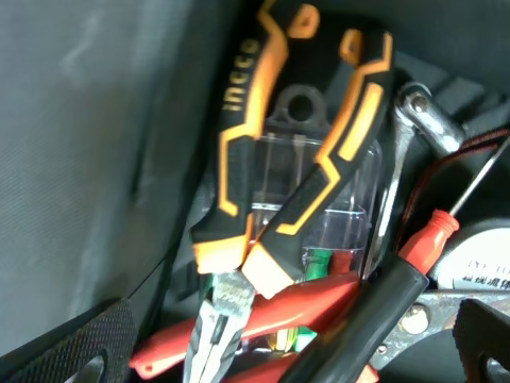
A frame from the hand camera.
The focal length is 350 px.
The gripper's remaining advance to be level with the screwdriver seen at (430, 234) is 4 cm.
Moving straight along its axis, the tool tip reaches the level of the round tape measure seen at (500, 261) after 4 cm.
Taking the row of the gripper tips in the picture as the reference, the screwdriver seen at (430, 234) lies above it.
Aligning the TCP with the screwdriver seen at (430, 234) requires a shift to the right.
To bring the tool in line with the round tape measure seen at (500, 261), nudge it right.
